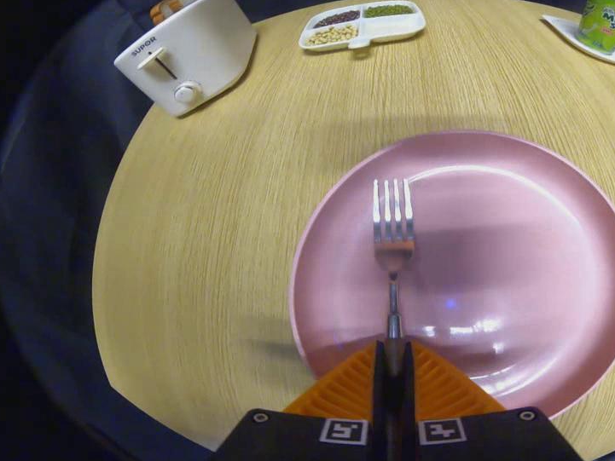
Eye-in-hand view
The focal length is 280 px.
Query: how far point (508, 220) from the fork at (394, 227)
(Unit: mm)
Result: 76
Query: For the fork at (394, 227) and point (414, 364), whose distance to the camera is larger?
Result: fork at (394, 227)
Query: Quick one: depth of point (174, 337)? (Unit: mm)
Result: 243
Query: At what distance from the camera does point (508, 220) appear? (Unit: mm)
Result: 143
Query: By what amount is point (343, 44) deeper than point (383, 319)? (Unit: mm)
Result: 91
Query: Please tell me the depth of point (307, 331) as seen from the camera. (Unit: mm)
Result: 159
